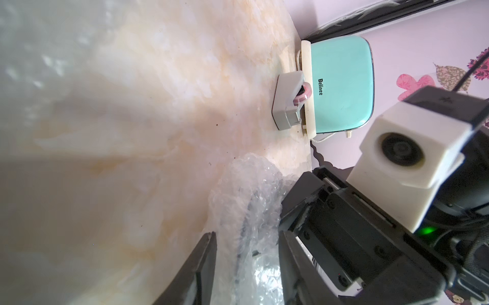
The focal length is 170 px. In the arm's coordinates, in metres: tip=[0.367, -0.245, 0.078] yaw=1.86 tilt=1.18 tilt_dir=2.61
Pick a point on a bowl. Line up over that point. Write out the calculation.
Bowl: pixel (244, 216)
Going straight down, the gripper lands at: (170, 231)
Offset right in the picture ≈ 0.014 m
Offset up in the picture ≈ 0.012 m
Picture right, in the arm's axes = (cos(yaw), sin(yaw)) = (cos(1.86), sin(1.86)) = (-0.285, 0.958)
Picture up, in the arm's axes = (-sin(yaw), cos(yaw)) = (-0.958, -0.285)
Move = offset right × picture right + offset up × picture up = 0.014 × (-0.285, 0.958) + 0.012 × (-0.958, -0.285) = (-0.015, 0.010) m
New position = tip + move = (0.367, -0.245) + (-0.015, 0.010) = (0.352, -0.235) m
Distance to move = √((-0.015)² + 0.010²) = 0.018 m
Lined up to begin with (within 0.02 m)? 0.018 < 0.02, so yes
